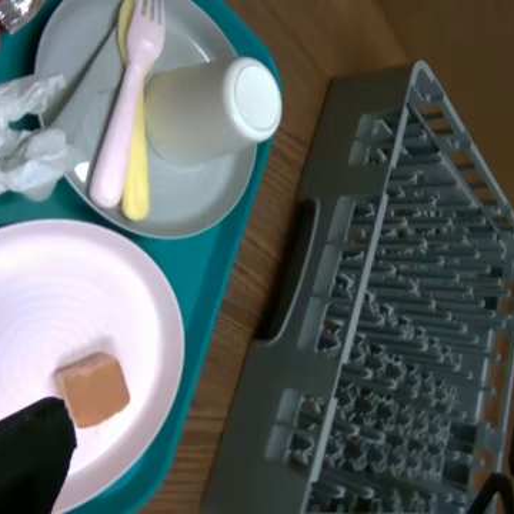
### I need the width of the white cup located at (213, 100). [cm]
6.1 cm

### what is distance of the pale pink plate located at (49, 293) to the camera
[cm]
30.2 cm

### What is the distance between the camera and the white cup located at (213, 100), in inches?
12.0 in

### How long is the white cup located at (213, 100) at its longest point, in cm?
10.1 cm

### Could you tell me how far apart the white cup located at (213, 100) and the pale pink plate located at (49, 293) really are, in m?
0.166 m

